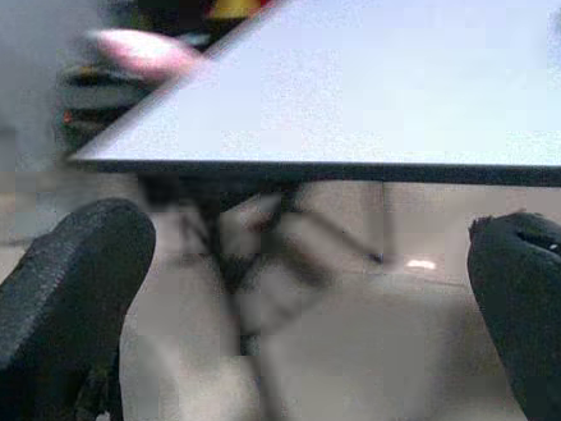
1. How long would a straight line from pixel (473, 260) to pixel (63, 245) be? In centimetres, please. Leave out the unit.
7
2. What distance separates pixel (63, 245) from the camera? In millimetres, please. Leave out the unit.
74
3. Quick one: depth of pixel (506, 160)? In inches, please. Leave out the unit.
14
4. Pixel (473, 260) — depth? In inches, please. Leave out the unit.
4
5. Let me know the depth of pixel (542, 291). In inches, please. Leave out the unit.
3
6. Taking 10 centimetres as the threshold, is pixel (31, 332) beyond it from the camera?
no
